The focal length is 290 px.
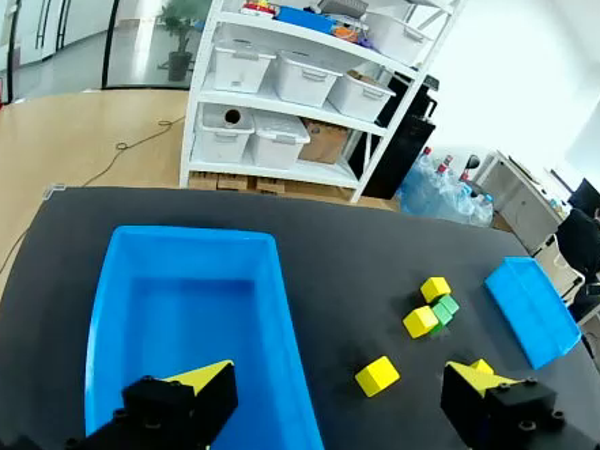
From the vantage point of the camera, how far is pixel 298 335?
298mm

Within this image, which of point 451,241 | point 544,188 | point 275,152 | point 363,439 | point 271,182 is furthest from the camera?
point 544,188

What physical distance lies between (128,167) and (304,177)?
1.09 m

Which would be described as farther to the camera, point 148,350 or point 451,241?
point 451,241

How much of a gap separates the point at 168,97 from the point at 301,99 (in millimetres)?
1690

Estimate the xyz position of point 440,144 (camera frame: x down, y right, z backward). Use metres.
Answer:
(-0.767, 1.238, -2.316)

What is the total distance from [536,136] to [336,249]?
3.38 meters

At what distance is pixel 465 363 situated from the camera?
1.065ft

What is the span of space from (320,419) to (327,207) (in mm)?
343

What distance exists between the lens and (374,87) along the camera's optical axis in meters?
1.37

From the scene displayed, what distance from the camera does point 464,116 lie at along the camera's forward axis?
2.13 metres

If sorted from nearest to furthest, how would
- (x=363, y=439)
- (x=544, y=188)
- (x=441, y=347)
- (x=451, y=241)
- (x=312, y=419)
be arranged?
(x=312, y=419) → (x=363, y=439) → (x=441, y=347) → (x=451, y=241) → (x=544, y=188)

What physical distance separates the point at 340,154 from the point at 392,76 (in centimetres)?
66.8

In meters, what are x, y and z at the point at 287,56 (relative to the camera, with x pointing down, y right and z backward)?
(-0.882, -0.091, -1.311)

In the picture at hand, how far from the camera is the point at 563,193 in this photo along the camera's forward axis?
92.84 inches

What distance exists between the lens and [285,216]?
43.9 cm

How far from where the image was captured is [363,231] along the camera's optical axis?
0.47 m

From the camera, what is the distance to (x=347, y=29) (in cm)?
124.6

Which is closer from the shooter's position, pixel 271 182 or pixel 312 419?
pixel 312 419

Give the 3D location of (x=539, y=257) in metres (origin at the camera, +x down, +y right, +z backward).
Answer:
(0.172, 1.636, -1.459)

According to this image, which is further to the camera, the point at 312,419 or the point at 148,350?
the point at 148,350

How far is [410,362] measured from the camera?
0.31 m

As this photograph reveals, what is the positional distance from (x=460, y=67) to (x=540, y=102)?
1.23 m
